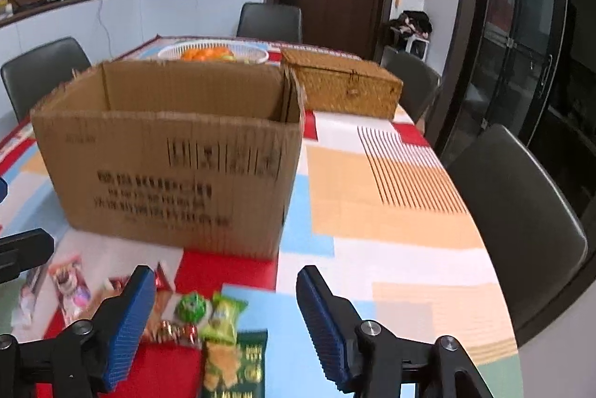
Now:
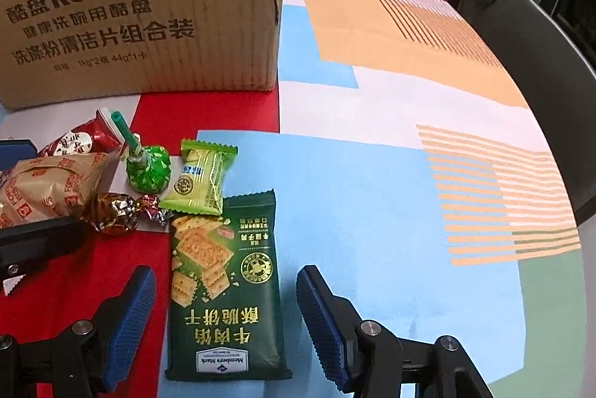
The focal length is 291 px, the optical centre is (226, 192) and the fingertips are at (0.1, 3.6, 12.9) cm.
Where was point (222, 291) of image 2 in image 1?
[233, 384]
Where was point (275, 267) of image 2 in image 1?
[263, 374]
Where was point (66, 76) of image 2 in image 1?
[132, 225]
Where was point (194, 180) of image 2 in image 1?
[221, 321]
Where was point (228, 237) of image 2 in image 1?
[238, 355]
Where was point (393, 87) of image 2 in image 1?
[361, 253]
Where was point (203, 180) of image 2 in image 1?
[226, 321]
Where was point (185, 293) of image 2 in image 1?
[212, 383]
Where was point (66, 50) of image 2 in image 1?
[138, 212]
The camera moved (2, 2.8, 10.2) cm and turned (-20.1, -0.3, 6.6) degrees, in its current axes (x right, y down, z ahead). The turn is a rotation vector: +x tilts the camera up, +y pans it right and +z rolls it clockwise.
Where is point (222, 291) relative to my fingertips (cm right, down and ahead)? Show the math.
Match in image 1: (233, 384)
Lens distortion: too large to triangulate
Estimated depth ≈ 11.6 cm
Right of the camera ≈ -0.1 cm
Down from the camera ≈ 4.1 cm
Offset = (right, down, depth) - fingertips = (-0.1, 4.1, 11.6) - (0.1, 3.6, 12.9) = (-0.2, 0.5, -1.3) cm
Between the fingers? yes
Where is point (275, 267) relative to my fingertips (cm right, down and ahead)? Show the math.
Match in image 1: (263, 374)
Lens distortion: too large to triangulate
Estimated depth ≈ 12.1 cm
Right of the camera = (x - centre x) · depth / focal length = (275 - 226) · 12.1 / 291 = 2.0 cm
Down from the camera = (y - centre y) · depth / focal length = (267 - 192) · 12.1 / 291 = 3.1 cm
Offset = (right, down, depth) - fingertips = (2.0, 3.1, 12.1) - (0.1, 3.6, 12.9) = (1.9, -0.5, -0.8) cm
Between the fingers? maybe
